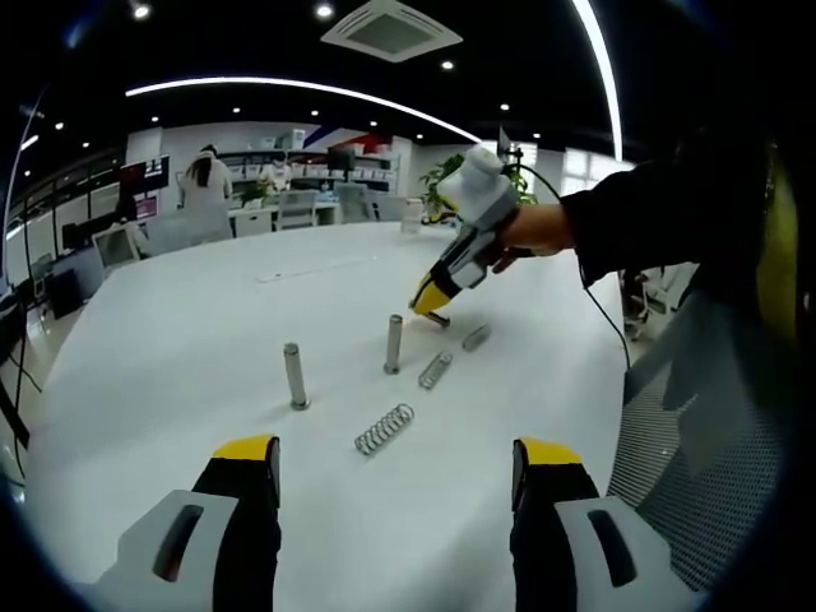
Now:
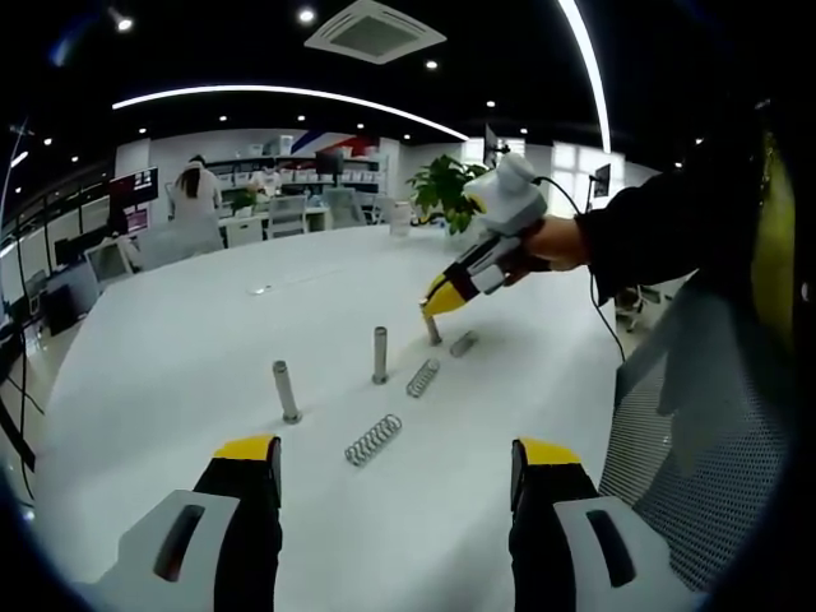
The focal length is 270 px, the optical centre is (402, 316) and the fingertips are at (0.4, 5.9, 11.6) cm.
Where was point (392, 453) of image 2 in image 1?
[402, 444]
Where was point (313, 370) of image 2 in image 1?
[323, 356]
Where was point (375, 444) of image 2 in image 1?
[386, 434]
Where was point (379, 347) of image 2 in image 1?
[393, 335]
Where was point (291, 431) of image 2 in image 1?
[298, 418]
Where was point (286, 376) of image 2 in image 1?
[297, 360]
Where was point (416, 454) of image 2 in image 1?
[427, 445]
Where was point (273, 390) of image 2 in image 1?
[282, 374]
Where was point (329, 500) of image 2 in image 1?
[336, 490]
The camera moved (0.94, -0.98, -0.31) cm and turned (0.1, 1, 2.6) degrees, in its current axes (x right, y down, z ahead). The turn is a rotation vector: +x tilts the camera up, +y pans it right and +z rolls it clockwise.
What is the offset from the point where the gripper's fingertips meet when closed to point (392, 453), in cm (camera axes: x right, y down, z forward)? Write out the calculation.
In image 1: (402, 444)
Lens distortion: too large to triangulate
Estimated depth ≈ 18.9 cm
Right of the camera ≈ -0.8 cm
Down from the camera ≈ 10.6 cm
Offset = (right, down, depth) - fingertips = (-0.8, 10.6, 18.9) - (0.4, 5.9, 11.6) = (-1.2, 4.7, 7.3) cm
Would the fingertips close on that exact spot? no
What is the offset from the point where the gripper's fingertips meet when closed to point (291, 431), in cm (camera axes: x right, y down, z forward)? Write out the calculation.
In image 1: (298, 418)
Lens distortion: too large to triangulate
Estimated depth ≈ 19.8 cm
Right of the camera ≈ -9.3 cm
Down from the camera ≈ 9.7 cm
Offset = (right, down, depth) - fingertips = (-9.3, 9.7, 19.8) - (0.4, 5.9, 11.6) = (-9.7, 3.8, 8.2) cm
Would the fingertips close on that exact spot? no
